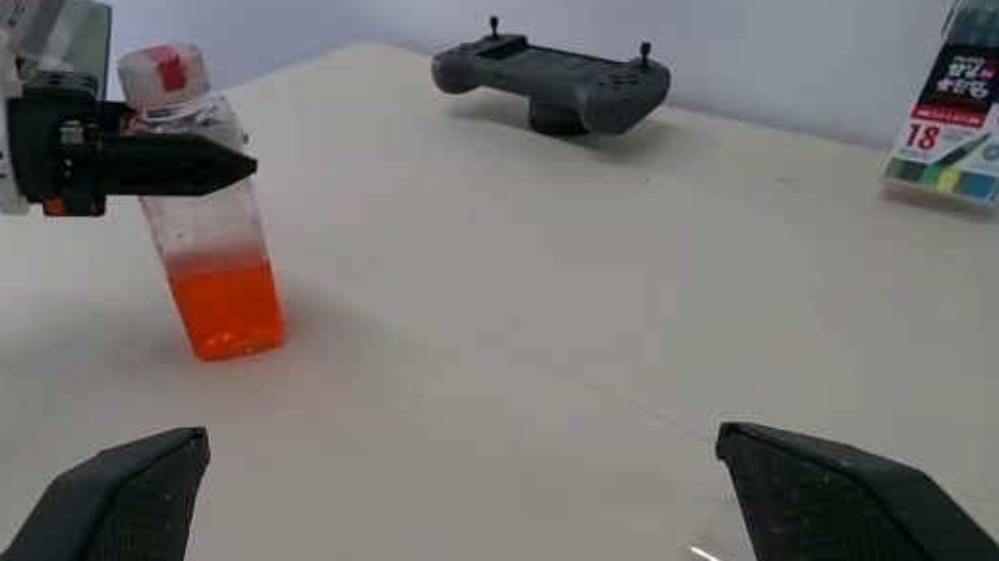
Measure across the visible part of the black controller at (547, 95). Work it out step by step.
Actual size ≈ 7.2 cm
Endpoints: (541, 133), (555, 51)
Size in pixels = √((555 − 541)² + (133 − 51)²) = 83 px
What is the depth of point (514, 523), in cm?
31.3
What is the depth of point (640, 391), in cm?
37.6
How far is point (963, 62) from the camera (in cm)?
48.1
